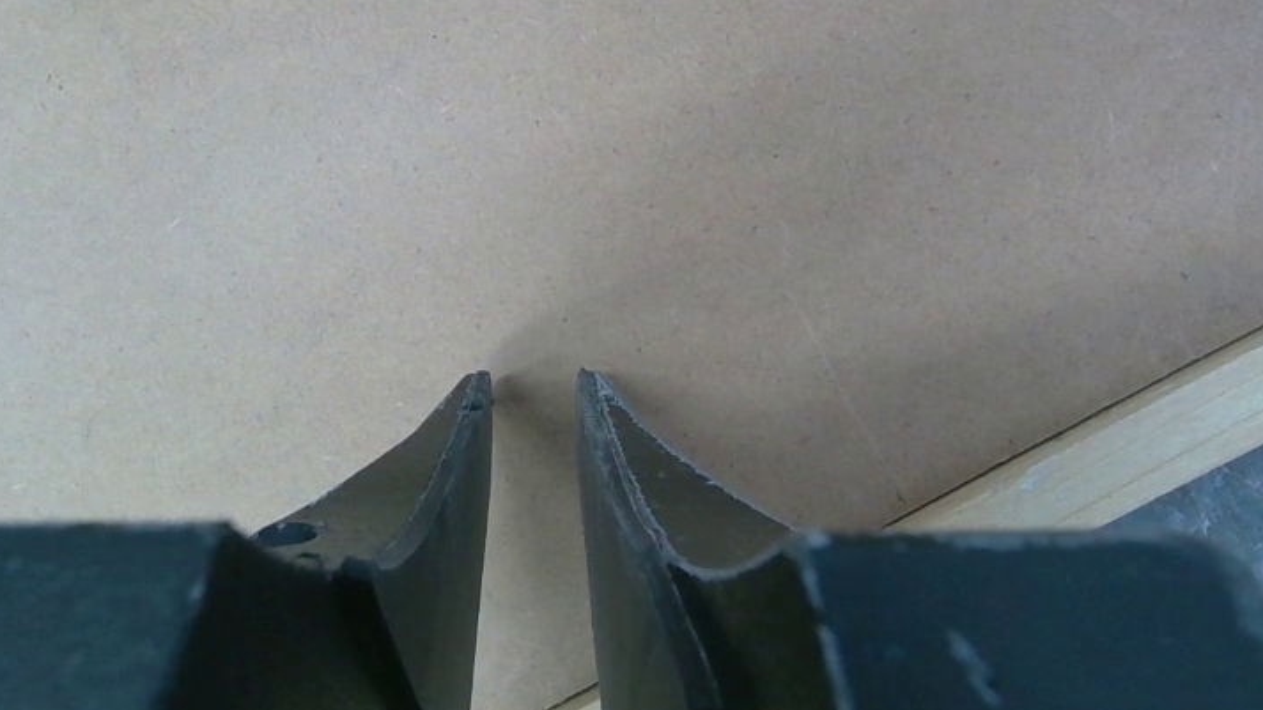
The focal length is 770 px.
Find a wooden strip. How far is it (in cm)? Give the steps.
Location: (1212, 411)
Opposite edges: (1090, 418), (1137, 508)
Apparent size = sqrt((1137 - 1090)**2 + (508 - 418)**2) = 102 px
Physical size ~ 1.8 cm
Depth = focal length * physical size / apparent size = 770 * 1.8 / 102 = 13.6 cm
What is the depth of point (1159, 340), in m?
0.14
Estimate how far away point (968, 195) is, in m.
0.14
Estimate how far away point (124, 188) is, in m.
0.17
